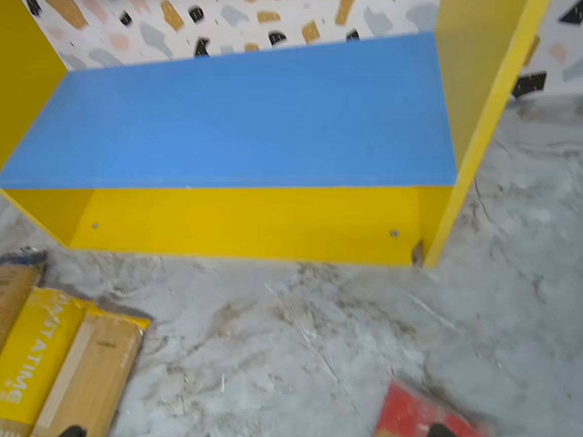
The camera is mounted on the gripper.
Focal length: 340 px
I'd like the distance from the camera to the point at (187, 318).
Roughly 0.402 m.
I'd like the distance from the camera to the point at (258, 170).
Roughly 0.327 m.
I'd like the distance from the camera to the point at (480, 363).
Roughly 0.343 m.
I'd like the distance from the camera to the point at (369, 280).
Roughly 0.406 m.
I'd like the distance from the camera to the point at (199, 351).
Roughly 0.377 m.
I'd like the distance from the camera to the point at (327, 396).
Roughly 0.338 m.
